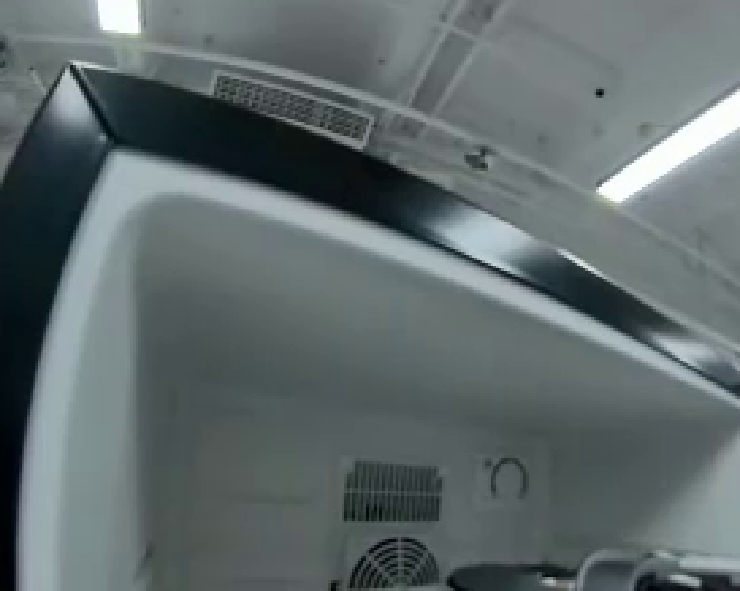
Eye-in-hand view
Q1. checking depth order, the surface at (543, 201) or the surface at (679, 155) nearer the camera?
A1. the surface at (679, 155)

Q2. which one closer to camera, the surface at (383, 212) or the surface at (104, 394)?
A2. the surface at (104, 394)

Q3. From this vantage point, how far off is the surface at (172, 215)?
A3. 9.6 cm

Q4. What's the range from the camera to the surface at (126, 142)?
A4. 8.9 cm

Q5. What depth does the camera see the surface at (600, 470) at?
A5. 31.1 cm

